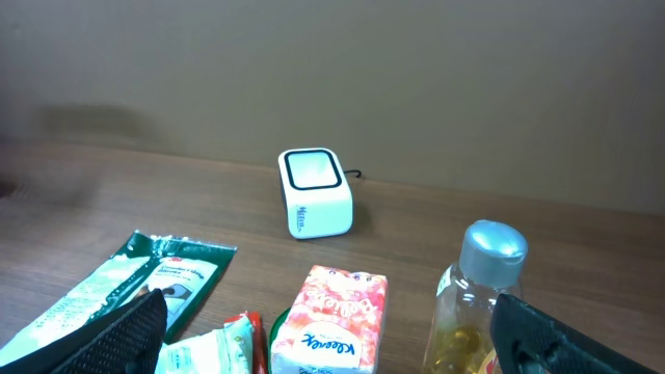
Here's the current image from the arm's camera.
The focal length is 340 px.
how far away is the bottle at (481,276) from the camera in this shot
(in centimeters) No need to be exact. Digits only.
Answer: 18
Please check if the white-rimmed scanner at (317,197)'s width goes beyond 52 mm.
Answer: Yes
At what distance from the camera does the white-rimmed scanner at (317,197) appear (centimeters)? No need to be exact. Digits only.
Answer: 44
